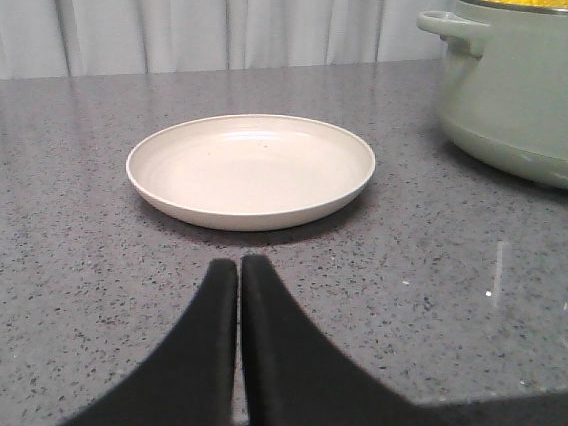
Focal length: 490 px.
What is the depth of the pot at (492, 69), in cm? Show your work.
True size ≈ 12.4 cm
Opposite edges: (492, 2), (492, 165)
Apparent size = 165 - 2 = 163 px
Distance = focal length * true size / apparent size = 490 * 12.4 / 163 = 37.3 cm
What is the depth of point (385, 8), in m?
0.782
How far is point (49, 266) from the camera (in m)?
0.318
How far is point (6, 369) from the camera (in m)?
0.241
